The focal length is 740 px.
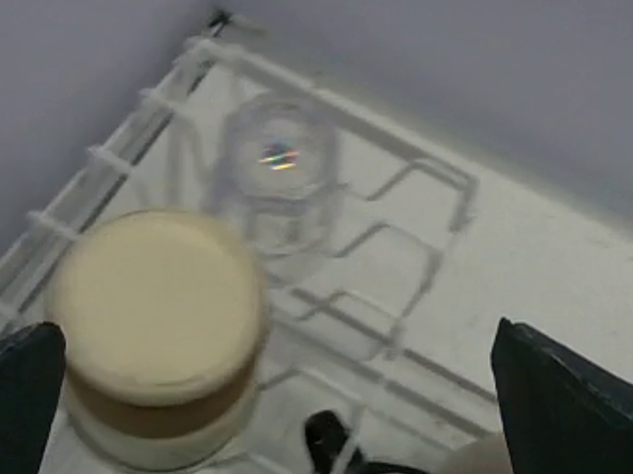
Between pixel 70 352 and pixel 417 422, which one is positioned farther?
pixel 417 422

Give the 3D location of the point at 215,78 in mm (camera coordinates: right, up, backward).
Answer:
(-92, 145, -673)

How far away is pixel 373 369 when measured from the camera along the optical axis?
1.808ft

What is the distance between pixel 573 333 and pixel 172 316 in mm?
465

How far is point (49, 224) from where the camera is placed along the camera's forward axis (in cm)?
54.0

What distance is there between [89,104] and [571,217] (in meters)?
0.426

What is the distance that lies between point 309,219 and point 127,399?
0.107 m

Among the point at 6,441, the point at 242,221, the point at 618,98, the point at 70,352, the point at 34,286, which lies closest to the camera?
the point at 6,441

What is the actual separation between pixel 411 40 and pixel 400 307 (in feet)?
0.754

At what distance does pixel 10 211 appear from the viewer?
52.3 centimetres

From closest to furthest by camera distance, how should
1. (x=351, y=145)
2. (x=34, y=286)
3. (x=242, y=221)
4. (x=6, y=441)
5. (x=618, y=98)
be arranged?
1. (x=6, y=441)
2. (x=242, y=221)
3. (x=34, y=286)
4. (x=618, y=98)
5. (x=351, y=145)

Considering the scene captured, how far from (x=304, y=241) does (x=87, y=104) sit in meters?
0.332

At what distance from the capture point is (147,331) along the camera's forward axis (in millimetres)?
217

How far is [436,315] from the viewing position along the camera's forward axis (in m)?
0.590

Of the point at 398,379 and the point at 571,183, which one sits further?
the point at 571,183

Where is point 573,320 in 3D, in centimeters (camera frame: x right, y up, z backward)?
(21.4, -7.0, -61.0)

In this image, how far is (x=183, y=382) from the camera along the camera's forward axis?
214mm

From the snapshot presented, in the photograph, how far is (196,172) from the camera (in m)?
0.618

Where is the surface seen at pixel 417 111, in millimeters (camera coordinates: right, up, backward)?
(94, 117, -690)

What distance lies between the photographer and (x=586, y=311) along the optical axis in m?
0.618

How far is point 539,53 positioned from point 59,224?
15.62 inches

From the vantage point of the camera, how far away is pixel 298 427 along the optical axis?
1.716 feet
